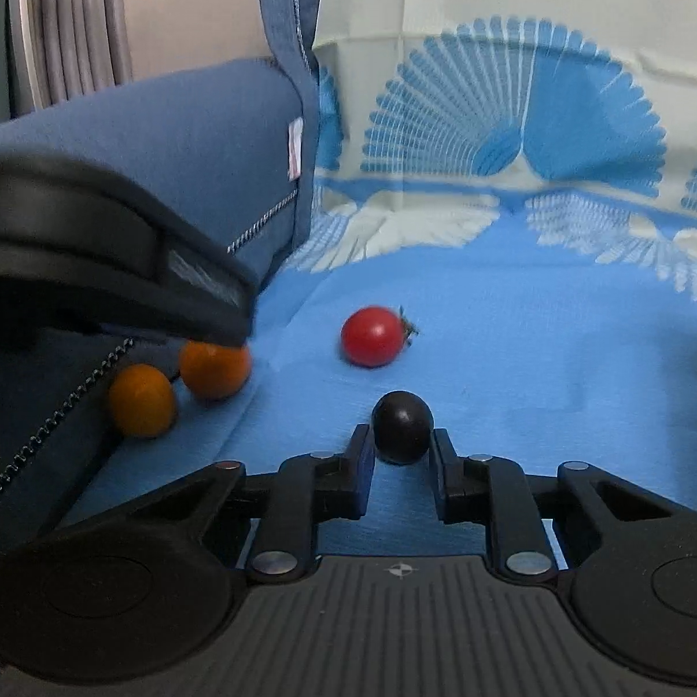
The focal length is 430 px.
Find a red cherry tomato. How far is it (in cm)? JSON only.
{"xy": [373, 336], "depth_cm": 21.3}
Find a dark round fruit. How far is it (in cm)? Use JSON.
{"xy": [402, 427], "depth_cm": 13.7}
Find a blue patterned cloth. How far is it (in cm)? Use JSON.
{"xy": [581, 365], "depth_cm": 21.2}
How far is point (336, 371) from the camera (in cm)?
22.1
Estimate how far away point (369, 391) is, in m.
0.21
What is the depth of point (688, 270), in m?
0.27
